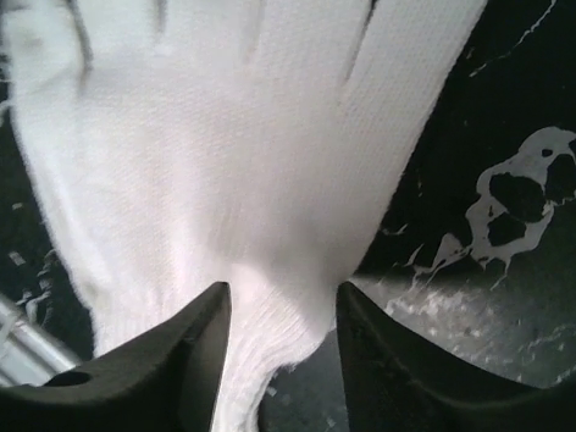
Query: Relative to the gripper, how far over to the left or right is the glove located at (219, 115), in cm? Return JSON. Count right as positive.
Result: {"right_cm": -1.9}
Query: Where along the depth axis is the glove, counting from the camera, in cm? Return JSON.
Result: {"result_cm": 14.5}
